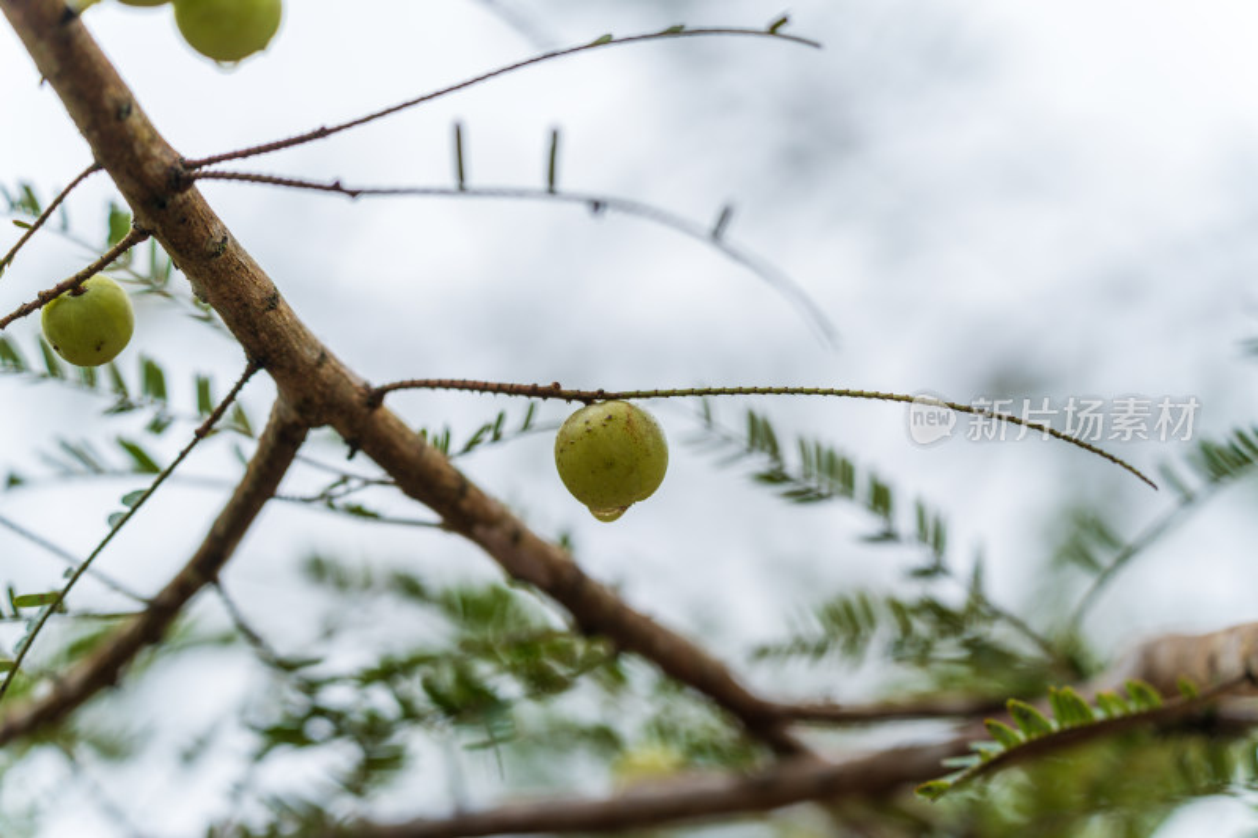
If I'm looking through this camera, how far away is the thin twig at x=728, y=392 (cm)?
I'd estimate 29.4 cm.

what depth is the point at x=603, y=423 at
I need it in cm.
Its depth is about 32.1 cm.

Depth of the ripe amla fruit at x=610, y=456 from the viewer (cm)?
32.1 cm from the camera.

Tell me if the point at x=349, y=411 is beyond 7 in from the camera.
yep

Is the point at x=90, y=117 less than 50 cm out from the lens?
yep

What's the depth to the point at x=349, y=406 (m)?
0.344 m from the camera.

